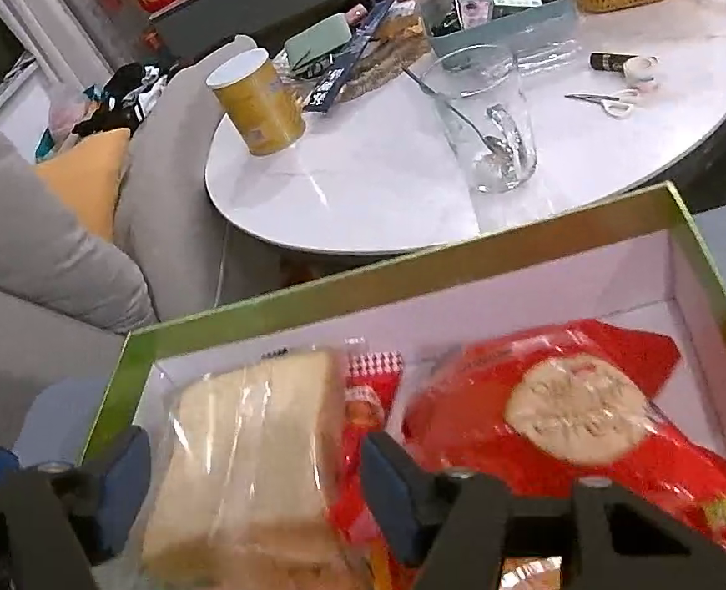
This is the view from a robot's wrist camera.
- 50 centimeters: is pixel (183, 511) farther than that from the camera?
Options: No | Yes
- No
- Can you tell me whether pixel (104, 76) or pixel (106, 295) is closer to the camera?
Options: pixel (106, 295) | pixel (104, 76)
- pixel (106, 295)
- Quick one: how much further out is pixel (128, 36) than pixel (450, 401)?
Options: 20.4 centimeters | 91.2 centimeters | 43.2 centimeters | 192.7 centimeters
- 192.7 centimeters
